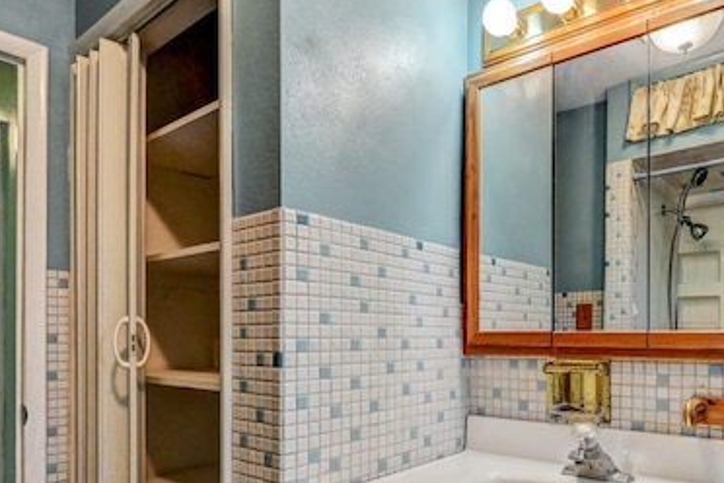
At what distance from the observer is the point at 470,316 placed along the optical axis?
1357mm

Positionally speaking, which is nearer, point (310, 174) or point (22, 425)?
point (310, 174)

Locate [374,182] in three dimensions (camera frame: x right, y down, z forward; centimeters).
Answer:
(4, -13, 121)

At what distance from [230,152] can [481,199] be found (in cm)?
64

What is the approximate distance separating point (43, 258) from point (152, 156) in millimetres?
401

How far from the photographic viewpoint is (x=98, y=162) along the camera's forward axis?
154 cm

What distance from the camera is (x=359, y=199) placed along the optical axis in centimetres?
117

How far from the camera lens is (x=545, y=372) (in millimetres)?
1183

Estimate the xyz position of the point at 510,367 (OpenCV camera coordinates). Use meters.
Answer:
(0.40, 0.33, 1.29)

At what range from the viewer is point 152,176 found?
69.0 inches

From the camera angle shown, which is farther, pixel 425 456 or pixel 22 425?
pixel 22 425

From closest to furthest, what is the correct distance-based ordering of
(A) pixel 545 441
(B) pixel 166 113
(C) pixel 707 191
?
1. (C) pixel 707 191
2. (A) pixel 545 441
3. (B) pixel 166 113

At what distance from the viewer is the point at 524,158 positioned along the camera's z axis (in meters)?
1.36

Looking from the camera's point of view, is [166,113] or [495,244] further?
[166,113]

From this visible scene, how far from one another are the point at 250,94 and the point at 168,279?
80 cm

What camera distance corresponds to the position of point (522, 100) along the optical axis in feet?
4.49

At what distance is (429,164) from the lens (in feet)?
4.45

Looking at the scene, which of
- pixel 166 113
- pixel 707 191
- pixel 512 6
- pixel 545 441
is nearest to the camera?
pixel 707 191

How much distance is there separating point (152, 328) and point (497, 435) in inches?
41.8

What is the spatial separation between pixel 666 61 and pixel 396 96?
619 mm

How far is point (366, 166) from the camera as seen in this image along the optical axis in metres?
1.20

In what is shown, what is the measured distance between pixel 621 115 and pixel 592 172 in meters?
0.14

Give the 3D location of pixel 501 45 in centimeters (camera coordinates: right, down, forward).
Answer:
(39, -52, 142)
